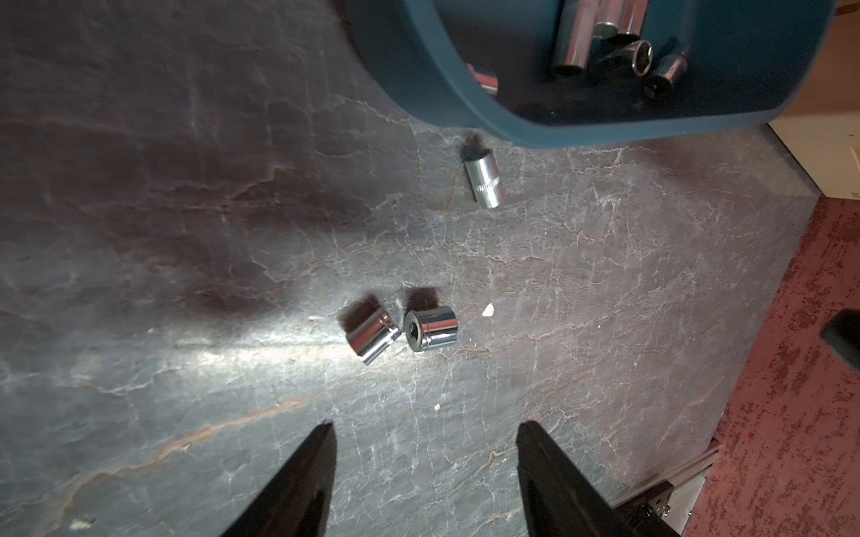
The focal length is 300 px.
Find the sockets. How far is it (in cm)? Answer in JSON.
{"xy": [430, 328], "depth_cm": 14.5}
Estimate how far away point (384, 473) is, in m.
0.18
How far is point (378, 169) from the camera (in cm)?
13.1
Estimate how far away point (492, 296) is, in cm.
18.3
